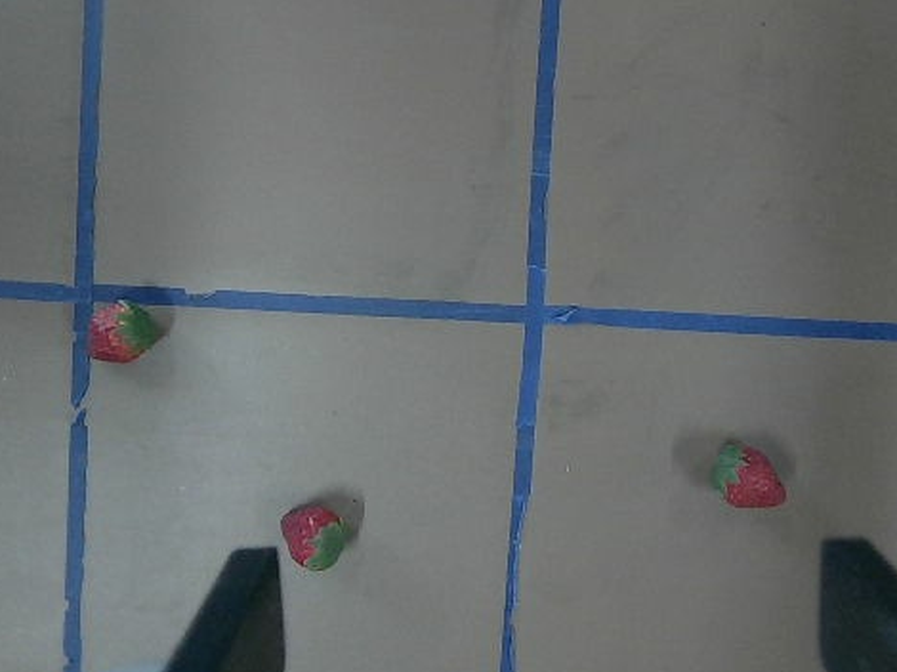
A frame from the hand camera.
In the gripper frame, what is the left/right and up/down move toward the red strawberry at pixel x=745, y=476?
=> 12.4 centimetres to the right; 9.4 centimetres down
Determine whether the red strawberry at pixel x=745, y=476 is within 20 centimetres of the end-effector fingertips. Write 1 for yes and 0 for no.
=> 0
